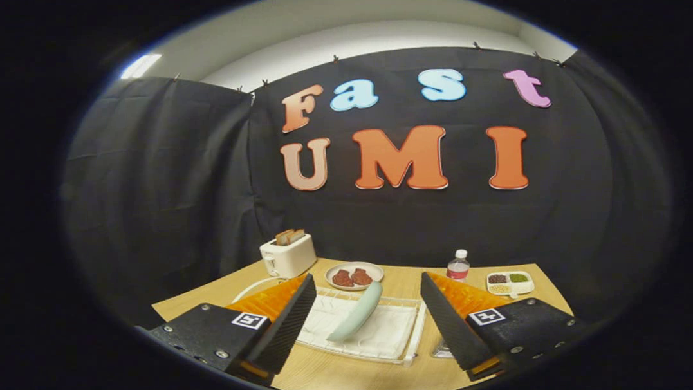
Compared with the spot at 312,258, is the light blue plate near 356,313 closer to the camera?
Answer: Yep.
Need depth of the white dish rack near 393,340 from the camera. Round it. Tell me briefly.
Answer: I'd estimate 35 cm.
From where this photo was taken, how far away is the toaster near 288,255? Round it. Tell me briefly.
Answer: I'd say 66 cm.
Check: the bottle near 458,265 nearer than 20 cm to camera?
Answer: Nope.
How far off is the spot at 359,127 from whoever took this picture? Round it. Tell me briefly.
Answer: Its depth is about 78 cm.
